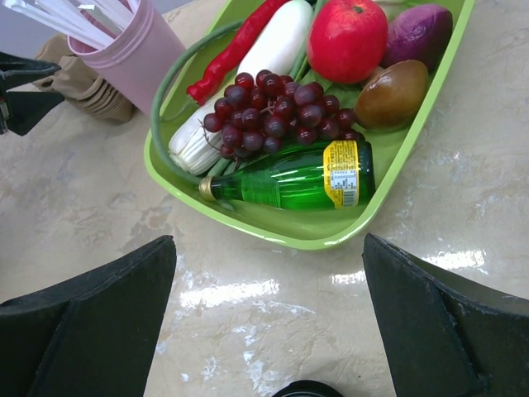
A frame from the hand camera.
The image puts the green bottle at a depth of 0.318 m.
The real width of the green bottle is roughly 0.061 m.
